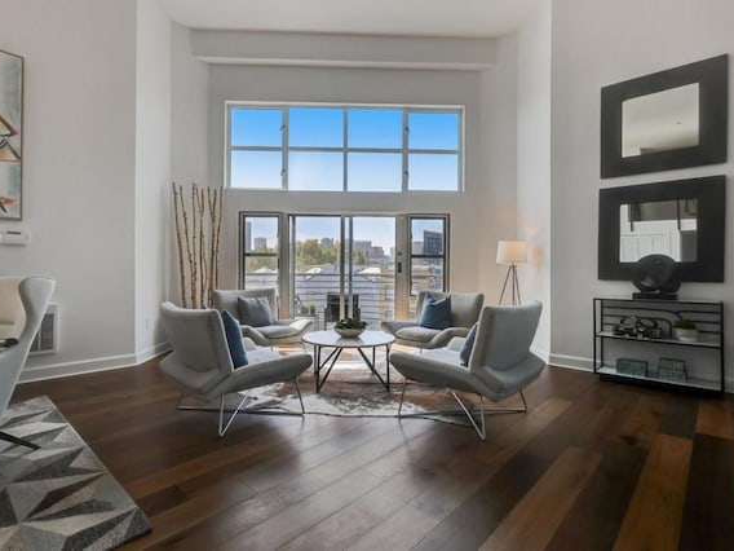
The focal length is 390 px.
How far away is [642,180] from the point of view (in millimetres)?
4118

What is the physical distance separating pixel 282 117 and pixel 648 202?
4814mm

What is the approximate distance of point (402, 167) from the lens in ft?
19.9

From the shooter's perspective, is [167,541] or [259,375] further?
[259,375]

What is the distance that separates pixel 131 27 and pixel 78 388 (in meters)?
3.75

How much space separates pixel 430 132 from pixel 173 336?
4.91 m

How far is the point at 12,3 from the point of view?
134 inches

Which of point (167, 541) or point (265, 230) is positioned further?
point (265, 230)

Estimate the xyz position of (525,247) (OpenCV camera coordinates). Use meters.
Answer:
(1.96, -0.35, 4.97)

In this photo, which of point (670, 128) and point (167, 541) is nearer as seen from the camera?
point (167, 541)

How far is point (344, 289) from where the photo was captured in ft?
19.8

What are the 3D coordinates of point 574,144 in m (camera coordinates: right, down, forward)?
(2.32, -1.47, 4.51)

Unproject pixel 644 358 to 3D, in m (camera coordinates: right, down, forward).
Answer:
(2.78, 0.84, 4.07)

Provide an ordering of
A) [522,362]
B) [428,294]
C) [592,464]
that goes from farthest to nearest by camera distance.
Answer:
[428,294] > [522,362] > [592,464]

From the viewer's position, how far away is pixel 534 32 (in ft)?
16.7

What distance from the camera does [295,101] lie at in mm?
5780

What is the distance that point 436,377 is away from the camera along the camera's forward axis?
2691mm

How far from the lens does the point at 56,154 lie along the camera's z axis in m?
3.64

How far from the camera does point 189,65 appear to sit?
5.34 m

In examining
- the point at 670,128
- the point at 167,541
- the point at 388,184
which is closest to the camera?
the point at 167,541

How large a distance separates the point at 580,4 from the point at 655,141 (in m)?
1.78

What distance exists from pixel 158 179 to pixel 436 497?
465cm

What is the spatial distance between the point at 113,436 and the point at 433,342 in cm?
296
